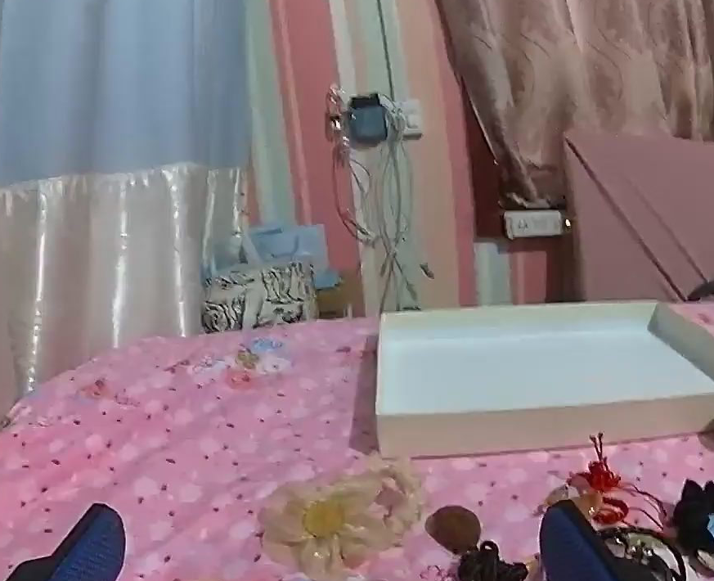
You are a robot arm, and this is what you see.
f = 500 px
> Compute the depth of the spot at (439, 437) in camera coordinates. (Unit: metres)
Approximately 0.316 metres
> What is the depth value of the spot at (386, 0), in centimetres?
Approximately 113.6 centimetres
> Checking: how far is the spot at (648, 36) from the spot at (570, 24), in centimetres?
Approximately 23.6 centimetres
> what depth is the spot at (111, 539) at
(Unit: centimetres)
Approximately 8.9 centimetres
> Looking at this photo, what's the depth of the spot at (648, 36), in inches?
Approximately 42.2 inches
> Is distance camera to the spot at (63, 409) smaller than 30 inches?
Yes
